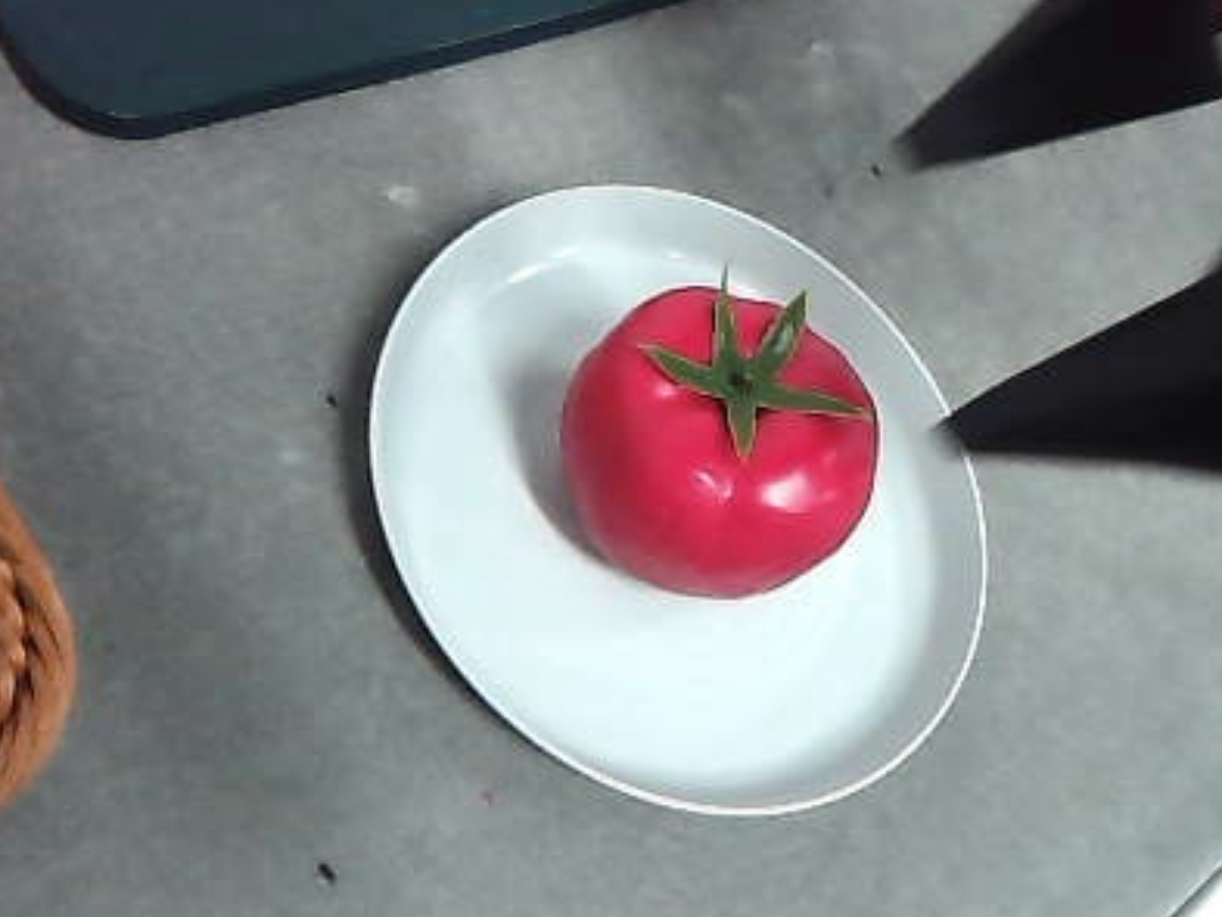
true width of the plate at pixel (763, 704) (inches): 7
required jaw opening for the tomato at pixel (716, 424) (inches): 3
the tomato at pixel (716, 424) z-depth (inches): 14
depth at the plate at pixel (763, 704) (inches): 16
